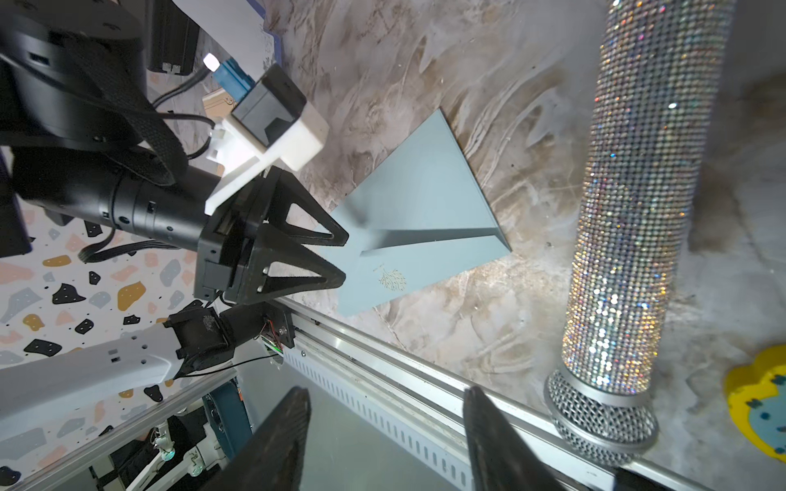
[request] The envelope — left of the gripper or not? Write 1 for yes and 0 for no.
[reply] 0
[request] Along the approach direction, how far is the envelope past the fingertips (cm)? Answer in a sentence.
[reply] Projected onto the approach axis, the distance from the fingertips to the envelope comes to 16.2cm.
